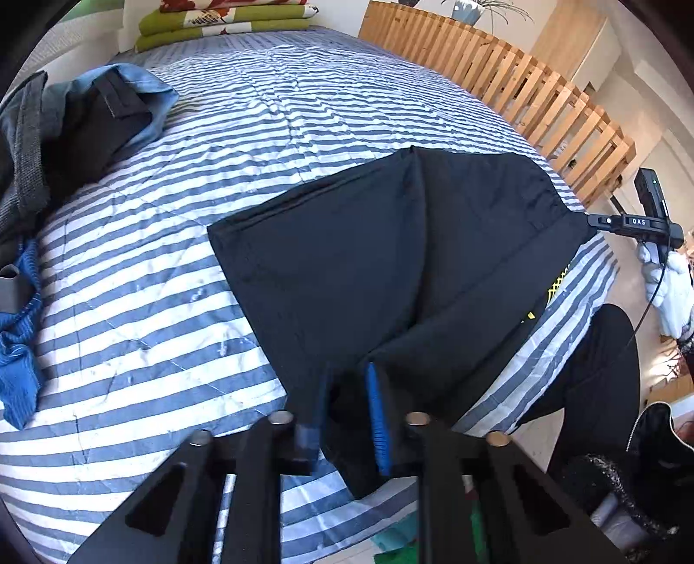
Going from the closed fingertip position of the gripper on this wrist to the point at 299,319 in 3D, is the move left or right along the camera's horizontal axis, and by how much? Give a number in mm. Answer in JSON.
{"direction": "left", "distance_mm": 32}

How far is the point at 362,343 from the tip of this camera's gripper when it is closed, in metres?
0.044

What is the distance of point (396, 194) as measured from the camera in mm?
244

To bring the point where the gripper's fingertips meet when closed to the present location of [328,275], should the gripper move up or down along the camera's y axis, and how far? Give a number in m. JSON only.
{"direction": "up", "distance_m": 0.048}

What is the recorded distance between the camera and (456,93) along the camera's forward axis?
0.594 metres

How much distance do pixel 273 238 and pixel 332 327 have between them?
8.1 cm

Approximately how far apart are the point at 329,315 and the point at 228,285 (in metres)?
0.074

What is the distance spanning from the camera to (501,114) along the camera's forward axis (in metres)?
0.602

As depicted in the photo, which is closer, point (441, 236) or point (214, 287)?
point (214, 287)

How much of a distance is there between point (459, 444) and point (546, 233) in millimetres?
352

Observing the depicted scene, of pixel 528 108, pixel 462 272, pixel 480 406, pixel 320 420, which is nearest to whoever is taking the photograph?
pixel 320 420

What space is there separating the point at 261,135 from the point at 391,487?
14.46 inches

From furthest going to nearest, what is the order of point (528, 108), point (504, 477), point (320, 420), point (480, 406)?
point (528, 108) → point (480, 406) → point (320, 420) → point (504, 477)

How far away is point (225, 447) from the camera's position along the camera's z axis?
6.7 cm

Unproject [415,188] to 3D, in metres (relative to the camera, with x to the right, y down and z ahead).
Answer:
(0.070, -0.109, 0.252)

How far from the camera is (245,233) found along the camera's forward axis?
19.0 cm

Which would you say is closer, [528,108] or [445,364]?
[445,364]

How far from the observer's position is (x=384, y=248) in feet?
0.697

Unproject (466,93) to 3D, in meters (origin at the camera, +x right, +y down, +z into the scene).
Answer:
(0.393, -0.662, 0.629)

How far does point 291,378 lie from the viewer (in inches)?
6.00

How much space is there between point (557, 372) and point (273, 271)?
0.261 meters

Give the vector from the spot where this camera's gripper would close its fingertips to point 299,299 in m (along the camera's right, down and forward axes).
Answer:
(-0.033, -0.031, 0.048)

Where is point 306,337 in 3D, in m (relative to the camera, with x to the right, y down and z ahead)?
(-0.026, 0.027, 0.169)

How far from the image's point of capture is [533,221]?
0.303 m

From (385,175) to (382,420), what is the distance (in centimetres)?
24.1

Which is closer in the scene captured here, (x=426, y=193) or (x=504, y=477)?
(x=504, y=477)

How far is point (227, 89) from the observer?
0.336 metres
